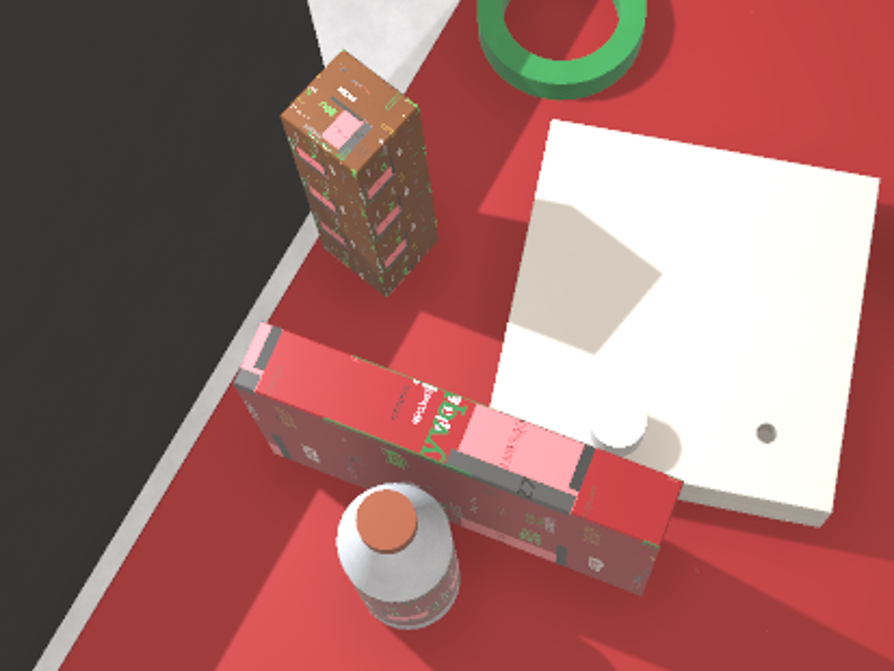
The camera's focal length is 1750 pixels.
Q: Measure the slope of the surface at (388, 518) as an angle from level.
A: 0 degrees
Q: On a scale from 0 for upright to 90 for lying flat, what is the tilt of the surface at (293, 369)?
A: 90 degrees
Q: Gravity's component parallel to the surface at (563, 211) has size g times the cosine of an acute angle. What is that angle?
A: 90 degrees
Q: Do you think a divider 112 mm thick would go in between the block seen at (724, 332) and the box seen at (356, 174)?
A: No
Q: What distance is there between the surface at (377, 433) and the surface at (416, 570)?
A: 72 mm
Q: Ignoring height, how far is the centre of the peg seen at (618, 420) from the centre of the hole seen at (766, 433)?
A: 86 mm
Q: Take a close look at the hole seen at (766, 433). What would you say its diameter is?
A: 12 mm
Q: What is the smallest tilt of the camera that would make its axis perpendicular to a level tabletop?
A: 17 degrees
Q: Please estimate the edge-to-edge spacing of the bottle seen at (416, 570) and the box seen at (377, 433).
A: 9 mm
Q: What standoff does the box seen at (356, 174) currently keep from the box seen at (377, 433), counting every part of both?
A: 79 mm
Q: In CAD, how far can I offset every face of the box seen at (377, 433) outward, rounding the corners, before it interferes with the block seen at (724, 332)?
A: 5 mm
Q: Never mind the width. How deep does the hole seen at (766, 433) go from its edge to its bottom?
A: 15 mm
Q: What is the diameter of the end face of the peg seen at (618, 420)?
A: 31 mm
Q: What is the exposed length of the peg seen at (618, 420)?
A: 24 mm
